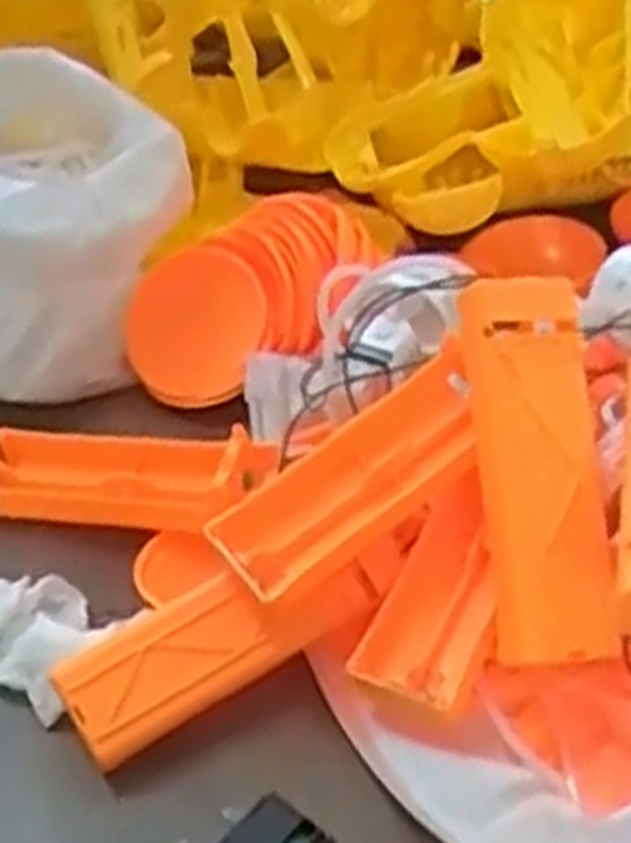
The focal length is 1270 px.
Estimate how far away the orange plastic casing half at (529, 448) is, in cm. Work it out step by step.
Endpoints: (515, 278), (562, 663)
Real span ≈ 11.2 cm
Span in the image = √((562 - 515)² + (663 - 278)²) = 388 px
Depth = focal length · real span / span in the image = 1270 · 11.2 / 388 = 36.7 cm
